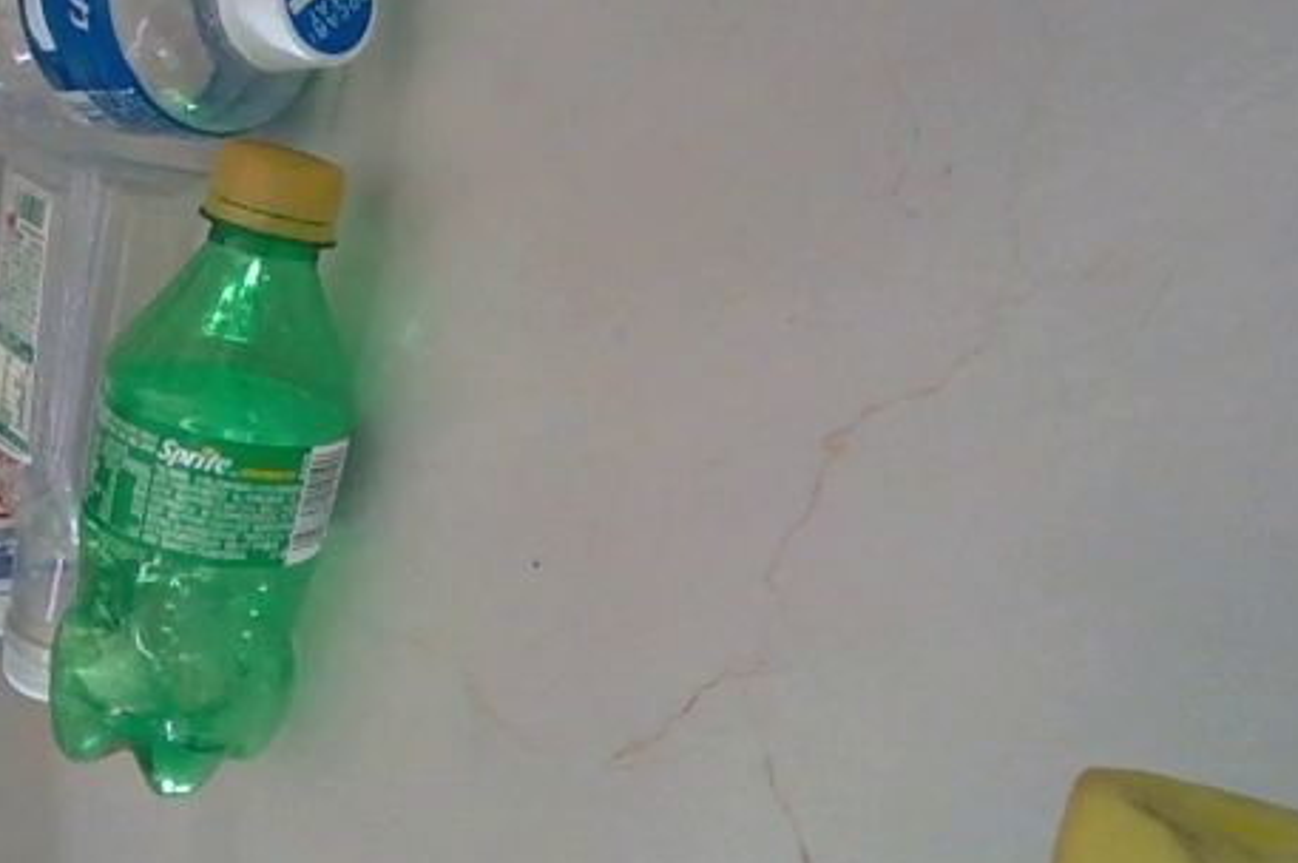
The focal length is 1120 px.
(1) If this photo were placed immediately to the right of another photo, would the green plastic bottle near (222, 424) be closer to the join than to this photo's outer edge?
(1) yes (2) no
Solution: 1
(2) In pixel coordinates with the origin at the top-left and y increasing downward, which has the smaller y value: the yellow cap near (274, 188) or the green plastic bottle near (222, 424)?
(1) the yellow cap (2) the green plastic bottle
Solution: 1
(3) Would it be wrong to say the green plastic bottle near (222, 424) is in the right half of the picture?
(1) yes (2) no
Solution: 1
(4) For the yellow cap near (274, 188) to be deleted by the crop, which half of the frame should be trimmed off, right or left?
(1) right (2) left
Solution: 2
